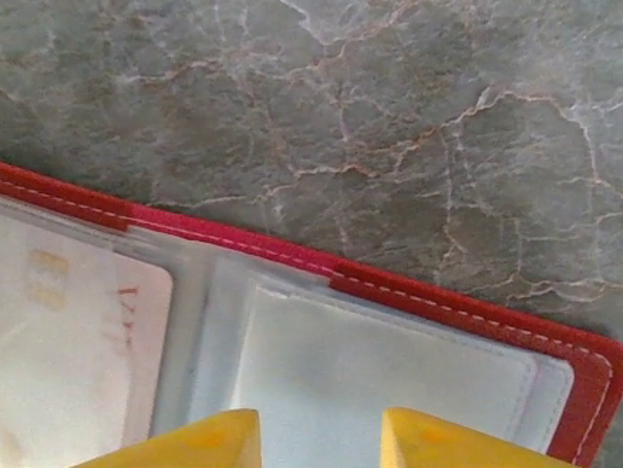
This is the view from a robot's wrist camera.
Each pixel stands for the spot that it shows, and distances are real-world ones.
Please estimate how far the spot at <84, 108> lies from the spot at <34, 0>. about 2.3 cm
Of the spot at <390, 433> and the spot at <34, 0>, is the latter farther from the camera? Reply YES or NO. YES
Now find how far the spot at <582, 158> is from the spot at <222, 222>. about 7.0 cm
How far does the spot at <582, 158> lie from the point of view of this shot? about 9.8 cm
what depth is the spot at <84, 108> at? about 11.5 cm
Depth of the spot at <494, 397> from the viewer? about 11.0 cm
